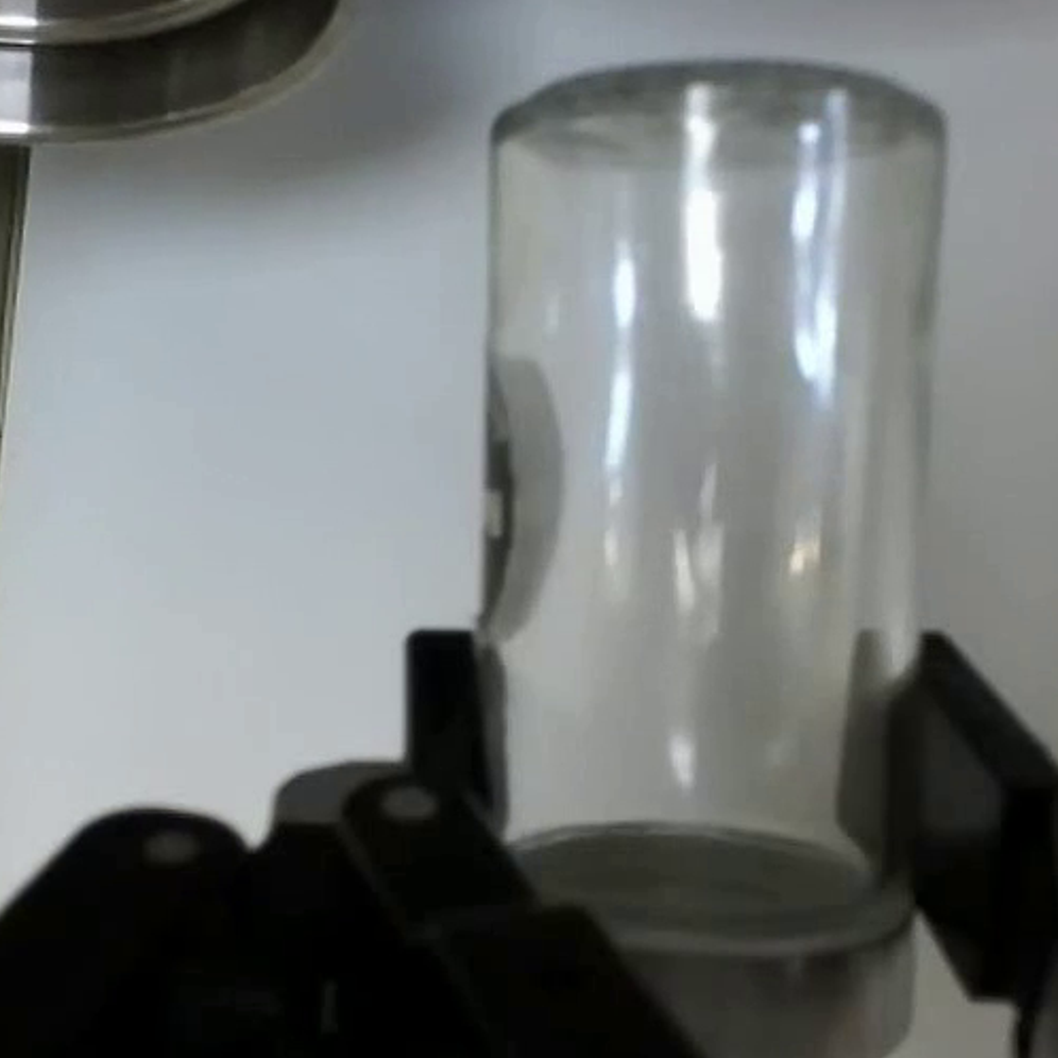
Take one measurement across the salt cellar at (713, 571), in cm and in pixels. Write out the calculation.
Real size ≈ 4.2 cm
Endpoints: (483, 562), (916, 579)
Apparent size = √((916 − 483)² + (579 − 562)²) = 433 px
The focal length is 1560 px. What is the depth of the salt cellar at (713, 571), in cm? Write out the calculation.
Depth = focal length × real size / apparent size = 1560 × 4.2 / 433 = 15.1 cm
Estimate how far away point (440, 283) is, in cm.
56.3
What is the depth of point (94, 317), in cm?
67.3
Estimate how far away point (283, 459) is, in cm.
59.8
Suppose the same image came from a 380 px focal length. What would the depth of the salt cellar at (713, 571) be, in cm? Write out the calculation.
Depth = focal length × real size / apparent size = 380 × 4.2 / 433 = 3.7 cm
